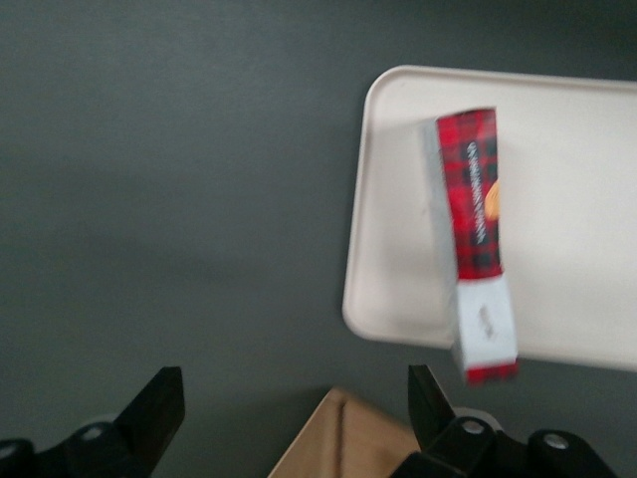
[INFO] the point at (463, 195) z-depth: 298 millimetres
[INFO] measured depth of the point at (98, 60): 369 millimetres
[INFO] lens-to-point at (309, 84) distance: 359 millimetres
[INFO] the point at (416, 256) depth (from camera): 389 millimetres
